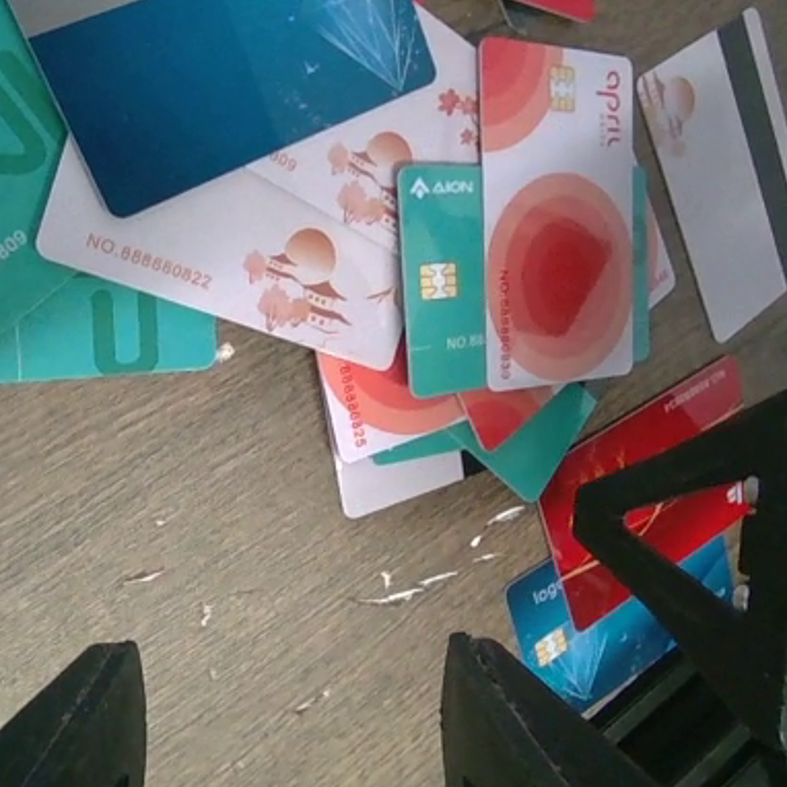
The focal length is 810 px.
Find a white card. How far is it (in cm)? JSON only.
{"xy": [237, 252], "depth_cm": 17.4}
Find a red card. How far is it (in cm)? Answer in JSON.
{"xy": [678, 526], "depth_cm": 24.9}
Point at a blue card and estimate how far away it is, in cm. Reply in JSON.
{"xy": [202, 36], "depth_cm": 16.4}
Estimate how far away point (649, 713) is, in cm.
26.2
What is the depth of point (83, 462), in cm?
17.0
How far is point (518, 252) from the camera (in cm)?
20.3
